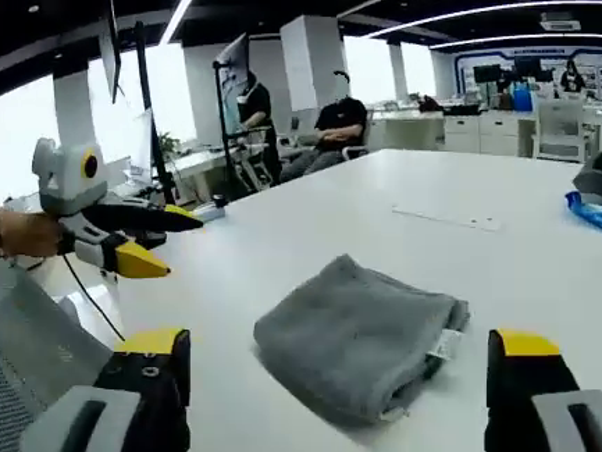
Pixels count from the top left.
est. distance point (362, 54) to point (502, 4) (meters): 3.04
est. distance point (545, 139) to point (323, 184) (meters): 2.30
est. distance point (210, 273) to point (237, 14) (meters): 4.59
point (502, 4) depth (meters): 3.00
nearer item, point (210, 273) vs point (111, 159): point (210, 273)
